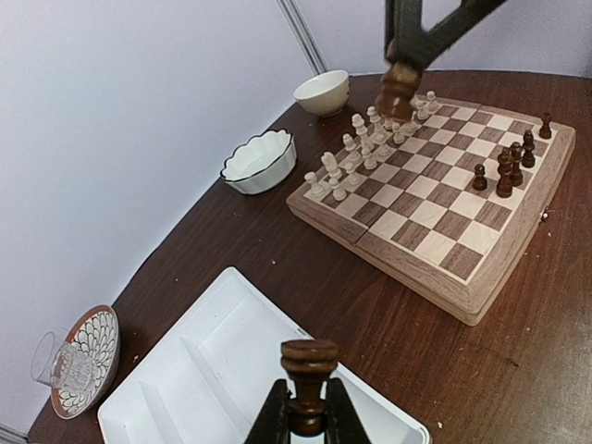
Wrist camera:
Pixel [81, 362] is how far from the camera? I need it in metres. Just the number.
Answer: 0.37
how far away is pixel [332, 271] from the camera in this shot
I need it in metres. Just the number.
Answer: 0.34
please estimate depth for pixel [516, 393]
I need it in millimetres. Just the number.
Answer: 178
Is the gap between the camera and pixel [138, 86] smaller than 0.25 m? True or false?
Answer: False
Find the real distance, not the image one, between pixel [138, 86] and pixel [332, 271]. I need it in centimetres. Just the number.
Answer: 50
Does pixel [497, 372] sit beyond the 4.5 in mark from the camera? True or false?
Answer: True
